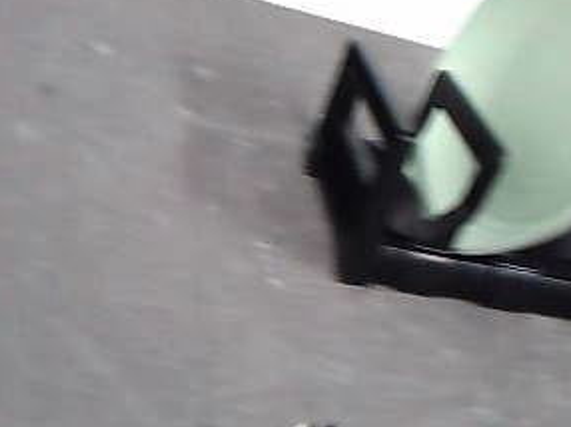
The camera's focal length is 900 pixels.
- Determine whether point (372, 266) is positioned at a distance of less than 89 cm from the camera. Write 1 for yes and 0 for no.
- 1
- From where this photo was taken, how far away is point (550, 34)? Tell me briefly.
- Point (550, 34) appears at a camera distance of 50.0 cm.
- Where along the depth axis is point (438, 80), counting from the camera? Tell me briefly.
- In camera coordinates, point (438, 80) has a depth of 49.4 cm.
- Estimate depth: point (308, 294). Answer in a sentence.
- Seen from the camera, point (308, 294) lies at a depth of 40.6 cm.
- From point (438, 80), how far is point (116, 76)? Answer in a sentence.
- The real-world distance between point (438, 80) and point (116, 76) is approximately 19.1 cm.
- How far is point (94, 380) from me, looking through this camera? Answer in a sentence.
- As far as I can tell, point (94, 380) is 31.7 cm from the camera.
